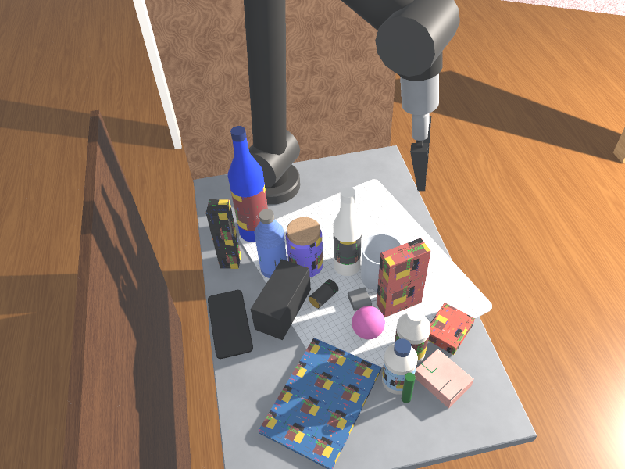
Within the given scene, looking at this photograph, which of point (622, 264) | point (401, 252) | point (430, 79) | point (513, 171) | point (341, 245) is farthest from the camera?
point (513, 171)

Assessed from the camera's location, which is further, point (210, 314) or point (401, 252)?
point (210, 314)

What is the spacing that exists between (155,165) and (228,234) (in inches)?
57.25

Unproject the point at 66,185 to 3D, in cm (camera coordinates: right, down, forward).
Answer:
(-106.1, -21.1, 247.0)

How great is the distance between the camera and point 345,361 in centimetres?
112.4

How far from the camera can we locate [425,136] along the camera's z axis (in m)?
1.074

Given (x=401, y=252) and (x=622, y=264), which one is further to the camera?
(x=622, y=264)

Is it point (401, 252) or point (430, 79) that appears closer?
point (430, 79)

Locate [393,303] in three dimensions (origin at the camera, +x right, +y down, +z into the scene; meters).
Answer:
(0.166, 0.142, 1.172)

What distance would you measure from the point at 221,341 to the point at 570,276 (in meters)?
1.420

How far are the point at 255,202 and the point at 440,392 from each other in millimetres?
549

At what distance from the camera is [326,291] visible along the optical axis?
3.972 ft

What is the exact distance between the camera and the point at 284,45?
1154mm

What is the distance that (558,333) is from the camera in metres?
1.899

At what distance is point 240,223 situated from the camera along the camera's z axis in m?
1.319

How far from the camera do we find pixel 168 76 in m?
1.362

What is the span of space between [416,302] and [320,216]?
33.1 centimetres

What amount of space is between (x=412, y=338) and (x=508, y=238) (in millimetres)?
1268

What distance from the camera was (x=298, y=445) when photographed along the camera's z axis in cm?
101.7

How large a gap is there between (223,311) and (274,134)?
0.413 meters

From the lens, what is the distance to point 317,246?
3.961 feet

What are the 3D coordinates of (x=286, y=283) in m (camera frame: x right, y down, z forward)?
(-0.054, 0.100, 1.172)

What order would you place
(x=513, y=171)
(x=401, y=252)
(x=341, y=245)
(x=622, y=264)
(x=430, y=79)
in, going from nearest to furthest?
(x=430, y=79) < (x=401, y=252) < (x=341, y=245) < (x=622, y=264) < (x=513, y=171)
